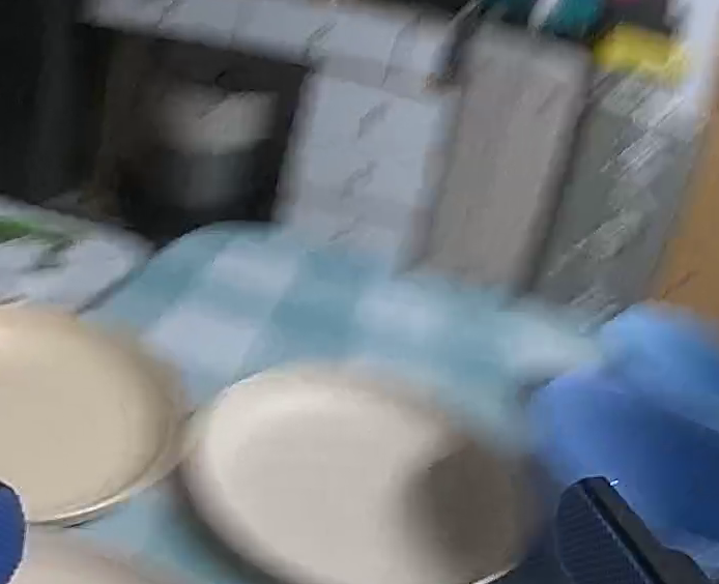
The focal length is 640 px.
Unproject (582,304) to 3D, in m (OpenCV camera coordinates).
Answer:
(0.599, 0.034, 1.632)

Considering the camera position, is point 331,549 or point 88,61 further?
point 88,61

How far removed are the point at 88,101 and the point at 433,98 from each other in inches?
42.11

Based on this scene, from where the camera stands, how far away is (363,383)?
439 mm

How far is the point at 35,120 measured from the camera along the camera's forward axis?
5.159 feet

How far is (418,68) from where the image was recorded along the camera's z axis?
4.887 feet

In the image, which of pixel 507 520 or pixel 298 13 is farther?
pixel 298 13

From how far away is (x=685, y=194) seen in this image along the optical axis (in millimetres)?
1493

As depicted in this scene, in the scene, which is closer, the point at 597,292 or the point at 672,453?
the point at 672,453

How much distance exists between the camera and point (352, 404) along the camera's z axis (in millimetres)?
432

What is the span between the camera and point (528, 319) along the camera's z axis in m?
0.688

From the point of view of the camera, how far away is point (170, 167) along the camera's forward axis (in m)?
1.637

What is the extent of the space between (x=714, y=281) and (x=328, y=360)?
206.6 centimetres

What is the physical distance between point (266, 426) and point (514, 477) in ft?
0.516

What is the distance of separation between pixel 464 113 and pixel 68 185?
4.040ft

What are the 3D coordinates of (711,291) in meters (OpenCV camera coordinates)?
(1.304, -0.003, 2.094)

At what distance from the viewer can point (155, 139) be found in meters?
1.646
